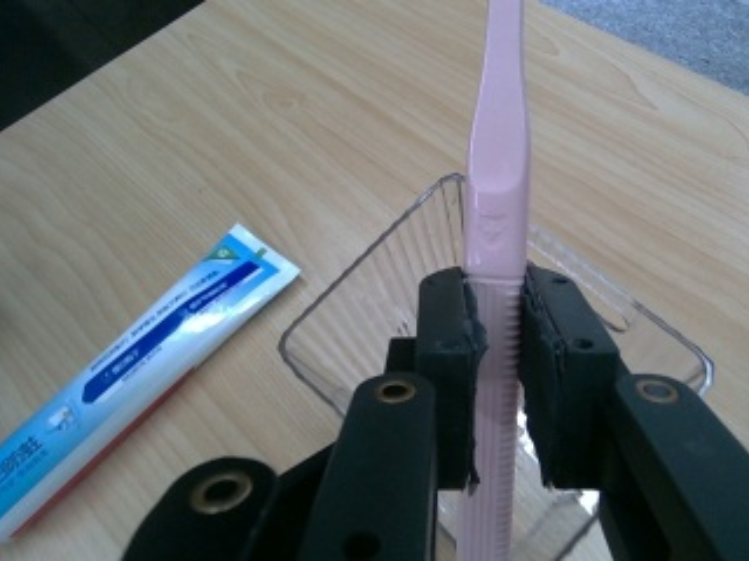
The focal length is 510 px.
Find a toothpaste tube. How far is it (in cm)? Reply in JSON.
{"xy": [57, 445], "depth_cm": 24.1}
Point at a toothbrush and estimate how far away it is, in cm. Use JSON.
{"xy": [495, 204], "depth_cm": 9.2}
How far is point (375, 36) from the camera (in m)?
0.403
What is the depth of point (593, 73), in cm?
36.2
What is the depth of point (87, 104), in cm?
39.9
